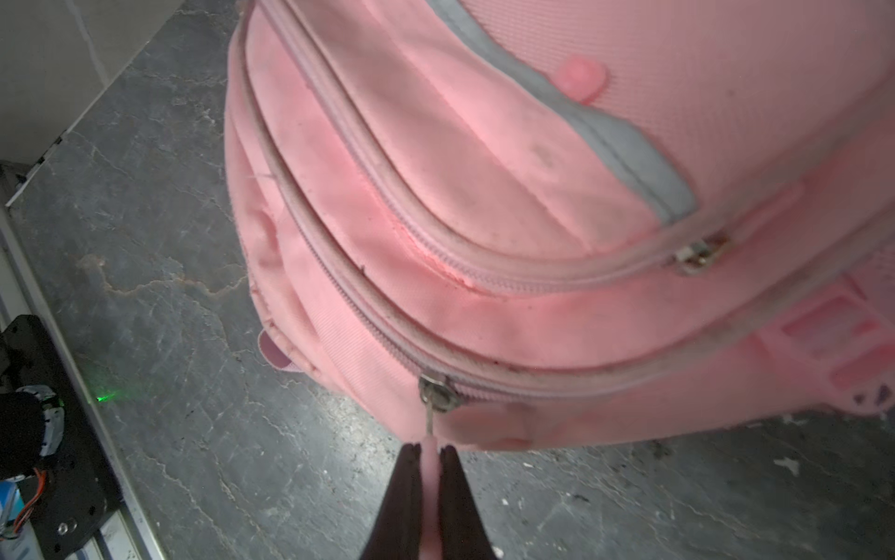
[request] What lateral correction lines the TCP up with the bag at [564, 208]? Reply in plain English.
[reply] Looks like 3.9 cm to the right.
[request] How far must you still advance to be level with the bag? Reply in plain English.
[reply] The bag: 2.7 cm.
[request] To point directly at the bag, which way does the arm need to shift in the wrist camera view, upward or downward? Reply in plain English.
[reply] Camera frame says up.
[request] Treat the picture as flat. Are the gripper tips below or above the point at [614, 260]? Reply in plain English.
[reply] In the picture, the gripper tips are below the point at [614, 260].
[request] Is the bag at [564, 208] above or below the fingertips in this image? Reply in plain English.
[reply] The bag at [564, 208] appears above the fingertips in the image.
